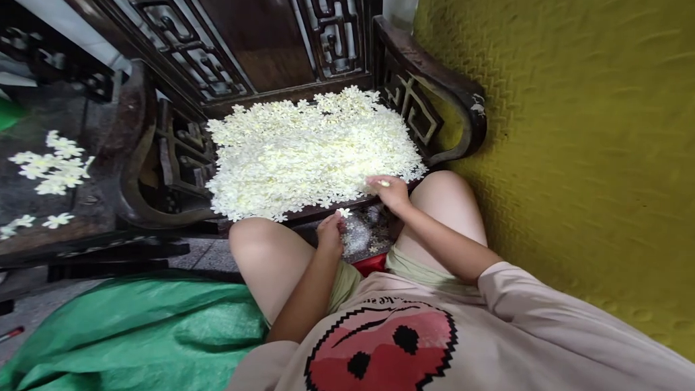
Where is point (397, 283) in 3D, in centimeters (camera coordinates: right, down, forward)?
(9.0, 20.8, 36.8)

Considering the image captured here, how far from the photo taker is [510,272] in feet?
0.906

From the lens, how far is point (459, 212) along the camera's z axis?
0.395 meters

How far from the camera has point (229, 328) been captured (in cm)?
49.2

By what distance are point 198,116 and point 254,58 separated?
0.268 metres

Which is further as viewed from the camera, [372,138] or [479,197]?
[372,138]

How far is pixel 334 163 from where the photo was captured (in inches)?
19.06

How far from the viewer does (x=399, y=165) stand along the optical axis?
0.565 m

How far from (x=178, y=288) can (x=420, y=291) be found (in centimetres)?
61.9

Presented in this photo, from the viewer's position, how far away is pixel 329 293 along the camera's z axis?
14.63 inches

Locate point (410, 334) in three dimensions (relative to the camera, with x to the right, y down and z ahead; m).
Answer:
(0.067, 0.194, 0.216)

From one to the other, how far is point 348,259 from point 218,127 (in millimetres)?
734

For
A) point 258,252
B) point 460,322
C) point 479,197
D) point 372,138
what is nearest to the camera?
point 460,322

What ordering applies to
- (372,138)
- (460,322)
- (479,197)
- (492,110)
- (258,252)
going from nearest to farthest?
(460,322), (492,110), (258,252), (479,197), (372,138)

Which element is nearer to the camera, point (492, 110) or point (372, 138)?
point (492, 110)

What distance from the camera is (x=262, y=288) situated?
0.384 meters

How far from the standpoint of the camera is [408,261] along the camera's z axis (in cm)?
41.0

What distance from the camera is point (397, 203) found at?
383 mm

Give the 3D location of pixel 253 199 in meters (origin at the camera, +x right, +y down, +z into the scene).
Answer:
(-0.225, 0.014, 0.529)

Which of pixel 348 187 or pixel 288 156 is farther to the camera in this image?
pixel 348 187

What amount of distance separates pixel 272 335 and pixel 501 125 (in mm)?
553

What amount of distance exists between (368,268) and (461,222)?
27.7 cm

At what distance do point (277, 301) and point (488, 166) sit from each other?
51.1 cm
